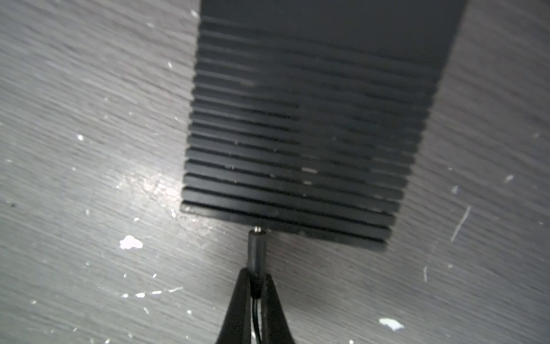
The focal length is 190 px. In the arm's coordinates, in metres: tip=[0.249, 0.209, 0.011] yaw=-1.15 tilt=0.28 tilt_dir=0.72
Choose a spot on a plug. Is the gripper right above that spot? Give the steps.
Plug: at (255, 247)
Spot straight below the gripper: (262, 280)
Gap right in the picture ≈ -0.002 m
Gap up in the picture ≈ 0.023 m
Picture right, in the arm's axes = (cos(yaw), sin(yaw)) = (cos(-1.15), sin(-1.15)) = (0.408, -0.913)
Picture up, in the arm's axes = (-sin(yaw), cos(yaw)) = (0.913, 0.408)
Move = gap right · picture right + gap up · picture up = -0.002 · (0.408, -0.913) + 0.023 · (0.913, 0.408) = (0.020, 0.011) m
New position = tip + move = (0.249, 0.209) + (0.020, 0.011) = (0.269, 0.220) m
Length of the move = √(0.020² + 0.011²) = 0.023 m
Lined up (within 0.02 m)? 0.023 ≥ 0.02, so no
